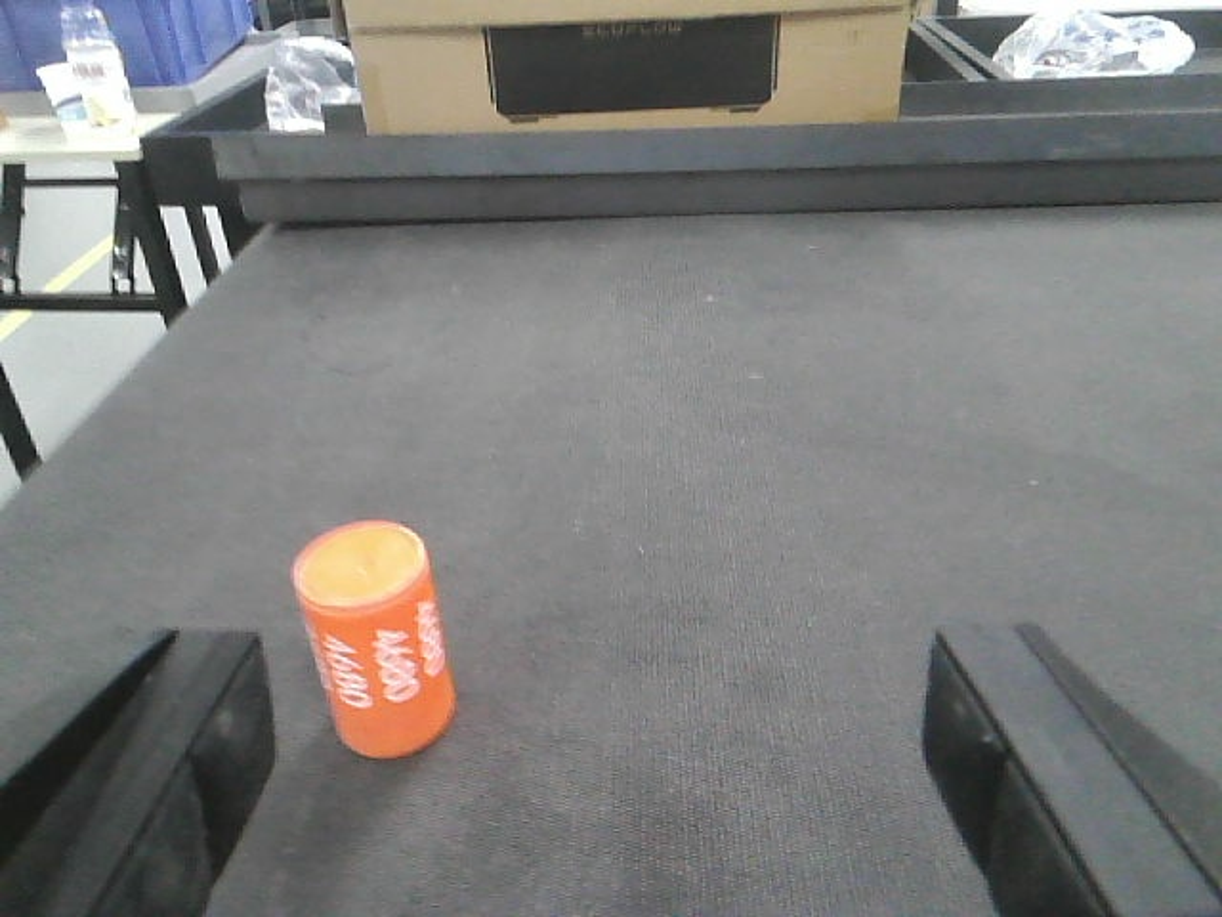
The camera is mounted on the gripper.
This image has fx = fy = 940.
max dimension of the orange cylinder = 9.0 cm
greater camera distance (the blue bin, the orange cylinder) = the blue bin
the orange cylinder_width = 4.4 cm
